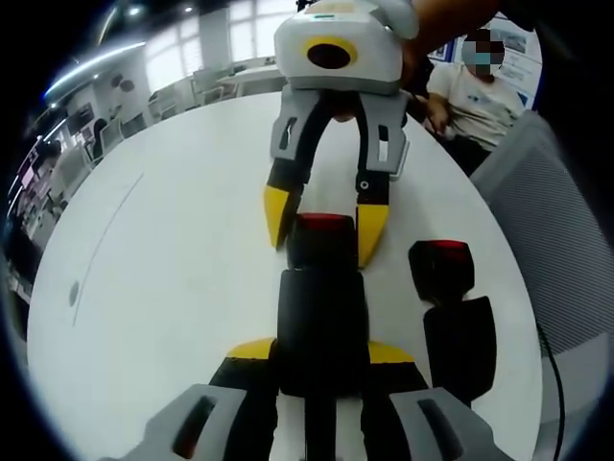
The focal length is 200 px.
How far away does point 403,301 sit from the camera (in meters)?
0.140

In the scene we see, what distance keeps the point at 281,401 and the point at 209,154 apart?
0.329m

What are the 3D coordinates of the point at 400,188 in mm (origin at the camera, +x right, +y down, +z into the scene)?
(99, -68, 217)

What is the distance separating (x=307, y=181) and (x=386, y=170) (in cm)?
6.4

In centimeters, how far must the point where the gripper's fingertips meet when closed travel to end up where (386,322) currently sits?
4.9

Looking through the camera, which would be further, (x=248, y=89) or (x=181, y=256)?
(x=248, y=89)

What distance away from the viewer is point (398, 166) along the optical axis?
122 millimetres

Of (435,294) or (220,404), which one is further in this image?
(435,294)

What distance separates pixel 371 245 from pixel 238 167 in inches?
7.85

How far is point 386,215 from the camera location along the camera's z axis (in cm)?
13.1

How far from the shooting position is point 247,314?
0.132 m

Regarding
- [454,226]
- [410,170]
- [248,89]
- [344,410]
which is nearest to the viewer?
[344,410]

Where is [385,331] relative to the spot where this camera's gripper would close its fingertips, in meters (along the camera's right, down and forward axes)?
(0.044, 0.001, 0.011)

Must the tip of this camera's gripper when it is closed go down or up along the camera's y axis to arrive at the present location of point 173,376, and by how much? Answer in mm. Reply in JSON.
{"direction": "down", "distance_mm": 37}

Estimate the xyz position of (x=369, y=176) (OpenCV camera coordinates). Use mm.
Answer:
(36, -47, 127)

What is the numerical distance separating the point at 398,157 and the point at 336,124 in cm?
26.6

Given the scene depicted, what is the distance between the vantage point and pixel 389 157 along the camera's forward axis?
12.1 cm

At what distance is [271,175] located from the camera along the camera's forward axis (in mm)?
144

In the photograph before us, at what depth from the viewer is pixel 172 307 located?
5.10 inches

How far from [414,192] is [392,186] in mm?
28

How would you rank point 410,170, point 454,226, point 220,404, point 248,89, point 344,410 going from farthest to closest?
1. point 248,89
2. point 410,170
3. point 454,226
4. point 344,410
5. point 220,404

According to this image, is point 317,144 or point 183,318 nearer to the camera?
point 183,318

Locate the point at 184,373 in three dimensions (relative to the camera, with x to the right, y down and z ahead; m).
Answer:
(-0.094, 0.090, 0.101)

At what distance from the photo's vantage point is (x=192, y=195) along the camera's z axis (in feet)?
0.677

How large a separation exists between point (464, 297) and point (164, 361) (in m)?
0.252

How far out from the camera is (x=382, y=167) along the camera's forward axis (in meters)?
0.124

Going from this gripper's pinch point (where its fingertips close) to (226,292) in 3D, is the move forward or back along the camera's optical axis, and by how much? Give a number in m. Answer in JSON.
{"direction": "forward", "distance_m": 0.026}
